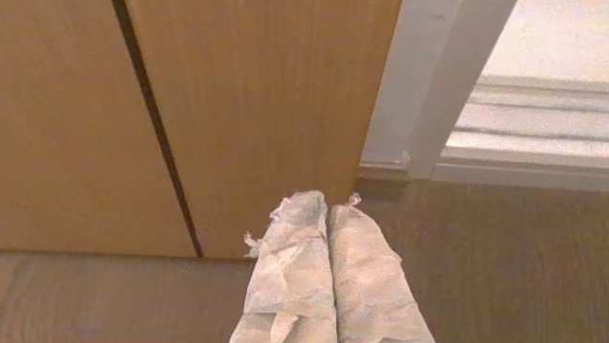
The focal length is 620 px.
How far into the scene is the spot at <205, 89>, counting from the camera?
It's roughly 44.0cm from the lens.
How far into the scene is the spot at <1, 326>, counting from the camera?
It's roughly 71.4cm from the lens.
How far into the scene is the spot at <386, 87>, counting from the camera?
It's roughly 62.7cm from the lens.
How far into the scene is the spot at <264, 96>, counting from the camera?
It's roughly 44.6cm from the lens.
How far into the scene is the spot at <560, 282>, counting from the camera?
It's roughly 77.7cm from the lens.
